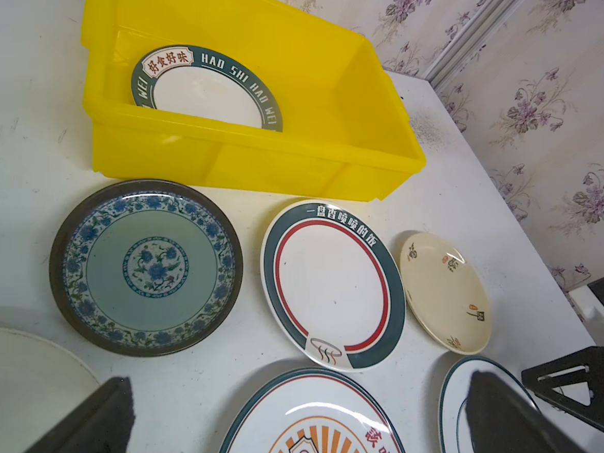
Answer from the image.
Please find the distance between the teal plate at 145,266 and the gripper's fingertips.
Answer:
It measures 0.246 metres.
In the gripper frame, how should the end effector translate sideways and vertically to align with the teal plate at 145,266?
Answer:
Go 0.134 metres left and 0.096 metres down.
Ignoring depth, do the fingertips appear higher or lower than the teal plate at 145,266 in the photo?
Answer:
The fingertips are lower in the photo.
